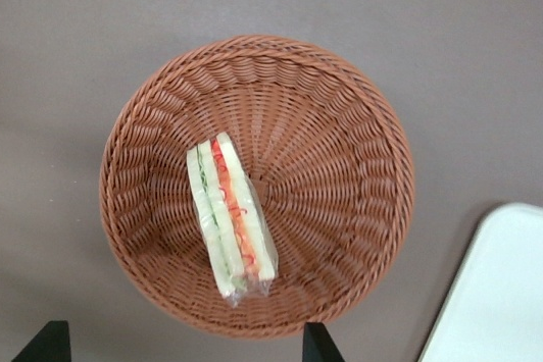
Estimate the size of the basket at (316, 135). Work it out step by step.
Real span: about 28.7 cm
Opposite edges: (100, 187), (412, 187)
Span in the image = 412 - 100 = 312 px
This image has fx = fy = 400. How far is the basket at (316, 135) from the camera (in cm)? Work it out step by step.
Depth = focal length * real span / span in the image = 400 * 28.7 / 312 = 36.8 cm
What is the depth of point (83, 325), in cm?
47.7
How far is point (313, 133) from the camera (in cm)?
38.8
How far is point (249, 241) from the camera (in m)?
0.32
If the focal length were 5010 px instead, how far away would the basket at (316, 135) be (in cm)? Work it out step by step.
Depth = focal length * real span / span in the image = 5010 * 28.7 / 312 = 460.9 cm
